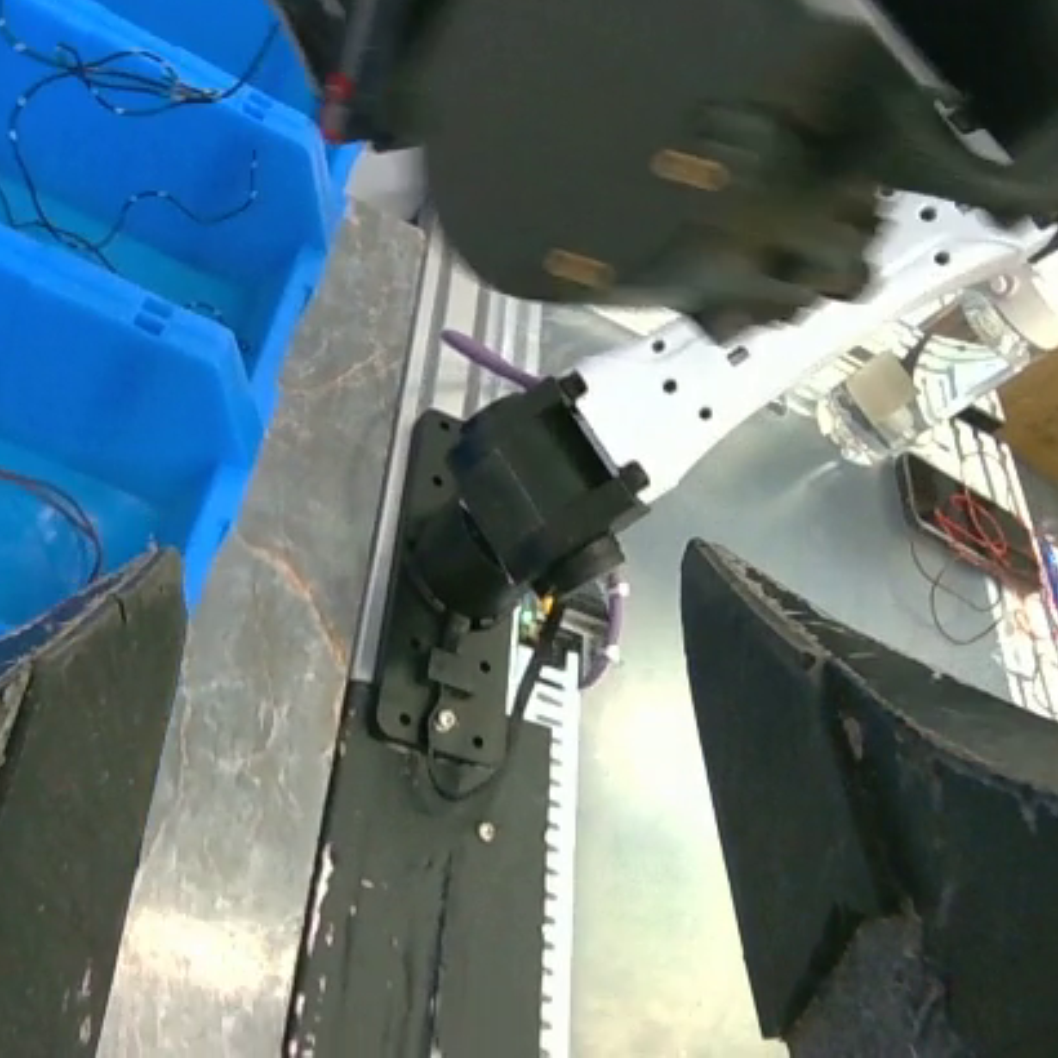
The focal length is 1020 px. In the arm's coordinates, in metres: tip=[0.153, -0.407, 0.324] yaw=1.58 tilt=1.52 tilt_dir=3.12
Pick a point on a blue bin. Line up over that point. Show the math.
Blue bin: pixel (52, 419)
Spot straight below the gripper: (71, 952)
Gap right in the image ~ -0.056 m
Gap up in the image ~ 0.202 m
Image right, in the arm's axes = (cos(yaw), sin(yaw)) = (cos(1.58), sin(1.58)) = (-0.009, 1.000)
Image up, in the arm's axes = (-sin(yaw), cos(yaw)) = (-1.000, -0.009)
Move = gap right * image right + gap up * image up = -0.056 * (-0.009, 1.000) + 0.202 * (-1.000, -0.009) = (-0.201, -0.058) m
Goal = tip + move = (0.153, -0.407) + (-0.201, -0.058) = (-0.048, -0.465) m
Length of the move = sqrt((-0.201)**2 + (-0.058)**2) = 0.209 m
Lined up before moving (within 0.02 m)? 0.209 >= 0.02, so no
